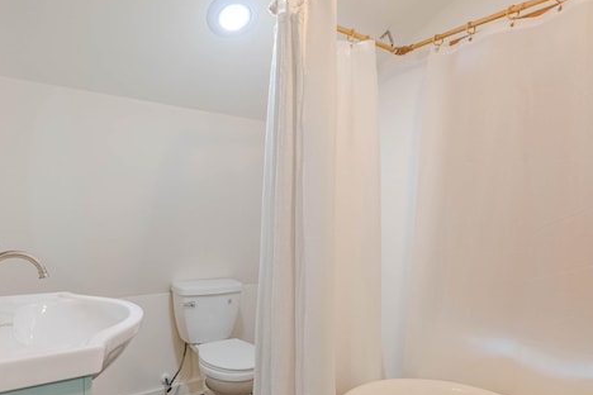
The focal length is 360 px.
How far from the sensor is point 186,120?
2015 millimetres

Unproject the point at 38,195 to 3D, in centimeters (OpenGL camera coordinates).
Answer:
(-122, 1, -158)

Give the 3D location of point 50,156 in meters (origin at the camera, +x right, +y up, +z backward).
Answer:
(-1.17, 0.19, -1.59)

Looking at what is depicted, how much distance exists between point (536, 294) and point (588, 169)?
17.6 inches

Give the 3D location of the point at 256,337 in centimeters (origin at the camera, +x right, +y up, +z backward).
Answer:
(-14, -50, -122)

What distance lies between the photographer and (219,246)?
2.27 meters

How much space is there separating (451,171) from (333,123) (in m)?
0.67

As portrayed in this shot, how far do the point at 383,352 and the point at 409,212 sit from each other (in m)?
0.70

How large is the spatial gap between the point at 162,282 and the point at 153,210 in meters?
0.47

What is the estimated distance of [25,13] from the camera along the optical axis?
1.33 metres

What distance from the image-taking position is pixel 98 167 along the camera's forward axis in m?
1.73

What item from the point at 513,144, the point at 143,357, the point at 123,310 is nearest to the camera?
the point at 123,310

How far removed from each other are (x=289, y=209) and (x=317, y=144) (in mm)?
223

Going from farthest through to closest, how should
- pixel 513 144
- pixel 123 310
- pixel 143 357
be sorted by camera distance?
pixel 143 357 > pixel 513 144 > pixel 123 310

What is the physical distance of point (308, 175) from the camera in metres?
1.16

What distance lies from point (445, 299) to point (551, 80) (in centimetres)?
89

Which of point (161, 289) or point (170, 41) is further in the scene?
point (161, 289)

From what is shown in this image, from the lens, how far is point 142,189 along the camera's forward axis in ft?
6.17

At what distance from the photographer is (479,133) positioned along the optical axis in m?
1.52

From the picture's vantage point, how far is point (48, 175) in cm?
160

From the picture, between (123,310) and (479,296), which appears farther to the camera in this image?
(479,296)

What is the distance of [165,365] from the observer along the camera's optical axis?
6.84ft
